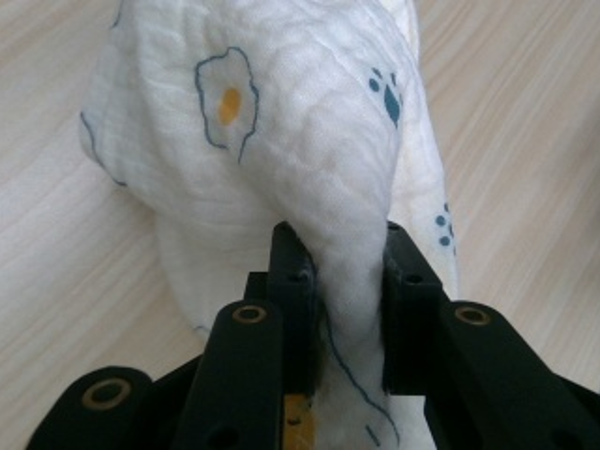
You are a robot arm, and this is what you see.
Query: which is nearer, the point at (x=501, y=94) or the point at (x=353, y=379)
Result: The point at (x=353, y=379)
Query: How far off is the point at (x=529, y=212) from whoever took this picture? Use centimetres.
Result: 24.8 cm
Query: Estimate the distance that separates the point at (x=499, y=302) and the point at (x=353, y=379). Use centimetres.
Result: 17.9 cm
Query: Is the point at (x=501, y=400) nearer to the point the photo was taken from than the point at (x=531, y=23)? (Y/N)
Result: Y
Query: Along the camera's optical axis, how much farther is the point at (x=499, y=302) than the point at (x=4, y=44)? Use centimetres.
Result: 6.0 cm
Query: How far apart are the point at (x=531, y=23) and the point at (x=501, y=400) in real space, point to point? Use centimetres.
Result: 29.9 cm
